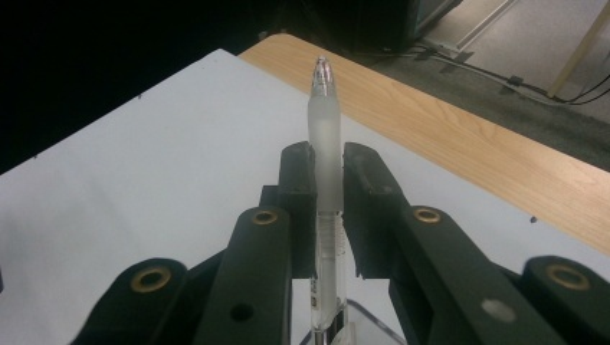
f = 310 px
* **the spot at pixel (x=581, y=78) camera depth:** 1.37 m.
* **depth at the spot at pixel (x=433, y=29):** 1.70 m.
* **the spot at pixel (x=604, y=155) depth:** 1.12 m.
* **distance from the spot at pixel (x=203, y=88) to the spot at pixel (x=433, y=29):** 1.71 m.
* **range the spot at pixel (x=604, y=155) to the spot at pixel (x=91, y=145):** 1.52 m.
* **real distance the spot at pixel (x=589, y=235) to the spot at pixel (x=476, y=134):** 0.13 m.
